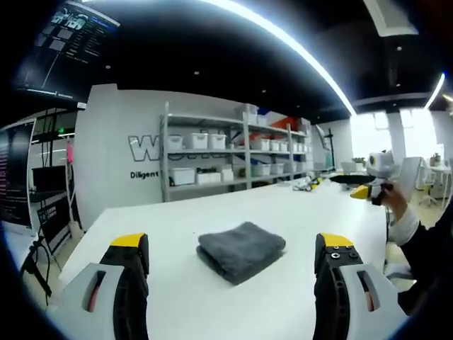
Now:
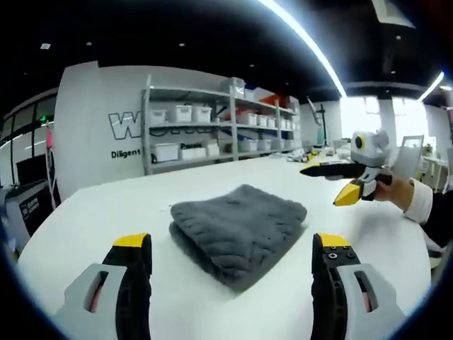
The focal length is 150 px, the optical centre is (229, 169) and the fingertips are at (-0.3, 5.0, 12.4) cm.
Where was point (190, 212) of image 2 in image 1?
[210, 240]
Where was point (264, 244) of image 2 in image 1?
[251, 260]
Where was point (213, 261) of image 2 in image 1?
[222, 267]
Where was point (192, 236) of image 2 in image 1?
[212, 254]
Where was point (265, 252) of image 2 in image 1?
[250, 265]
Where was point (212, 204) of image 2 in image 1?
[224, 235]
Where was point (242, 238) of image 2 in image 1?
[238, 256]
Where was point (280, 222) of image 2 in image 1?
[262, 249]
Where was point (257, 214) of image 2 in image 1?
[249, 243]
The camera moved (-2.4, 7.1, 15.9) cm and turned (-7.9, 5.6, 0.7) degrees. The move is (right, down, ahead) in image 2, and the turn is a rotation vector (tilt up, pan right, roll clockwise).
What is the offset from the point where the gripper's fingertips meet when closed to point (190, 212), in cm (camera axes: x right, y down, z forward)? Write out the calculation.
Same point in image 1: (210, 240)
Lens distortion: small
Corrected for the turn = (210, 240) rotated by (7.9, -5.6, -0.7) degrees = (197, 217)
Shift in x = 197 − 190 = 7 px, too small to triangulate
Depth ≈ 23.3 cm
Right of the camera ≈ -6.5 cm
Down from the camera ≈ 6.9 cm
Offset = (right, down, depth) − fingertips = (-6.5, 6.9, 23.3) − (-0.3, 5.0, 12.4) = (-6.2, 1.9, 10.9) cm
If I closed now, would that point be between the fingertips? no
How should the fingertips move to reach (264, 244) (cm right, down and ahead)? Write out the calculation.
Same point in image 1: (251, 260)
Lens distortion: large, but it has little effect on this depth
Corrected for the turn = (251, 260) rotated by (7.9, -5.6, -0.7) degrees = (236, 233)
Shift in x = 236 − 264 = -28 px
Pixels from centre = 236 − 229 = 7 px
Depth = (focal length × move right − pixels from centre × move ahead) / shift = (150 × (-2.4) − 7 × 15.9) / (-28) = (-360 − 111.3) / (-28) = -471.3 / (-28) = 16.8 cm
Right of the camera ≈ 4.4 cm
Down from the camera ≈ 9.4 cm
Offset = (right, down, depth) − fingertips = (4.4, 9.4, 16.8) − (-0.3, 5.0, 12.4) = (4.7, 4.4, 4.4) cm
If I closed now, would that point be between the fingertips? no
